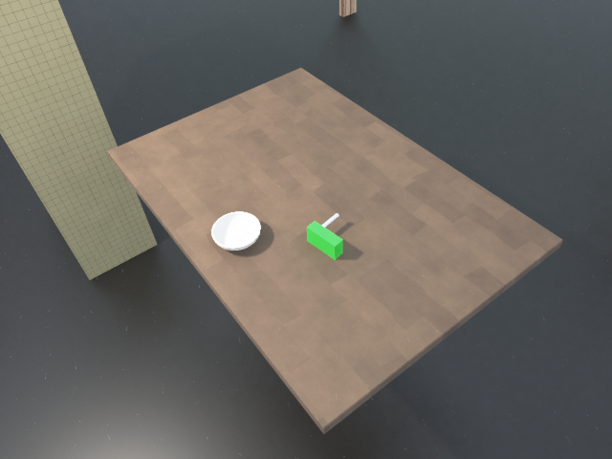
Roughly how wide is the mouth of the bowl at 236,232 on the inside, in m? 0.109
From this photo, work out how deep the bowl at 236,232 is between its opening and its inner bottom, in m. 0.030
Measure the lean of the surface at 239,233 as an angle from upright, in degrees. 90
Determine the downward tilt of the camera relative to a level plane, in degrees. 48
